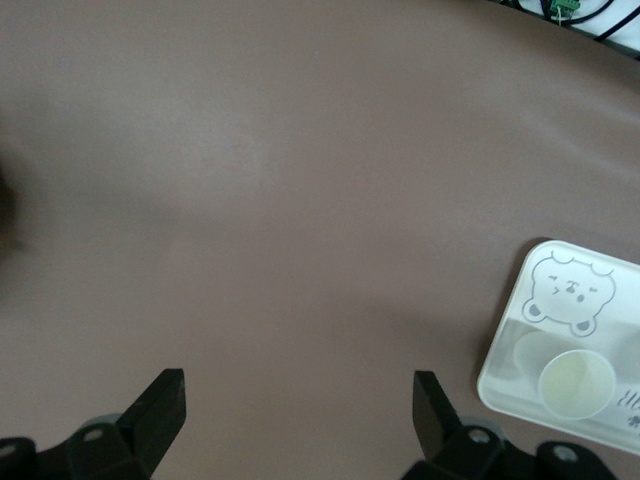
The tray at column 544, row 270 and the cup at column 576, row 382 are 126mm apart.
The depth of the cup at column 576, row 382 is 409mm.
From the look of it, the tray at column 544, row 270 is 458mm from the camera.
The range from the camera to point column 613, row 23 is 431mm.
The straight-line distance between point column 230, row 241 and point column 599, row 235 is 439mm.
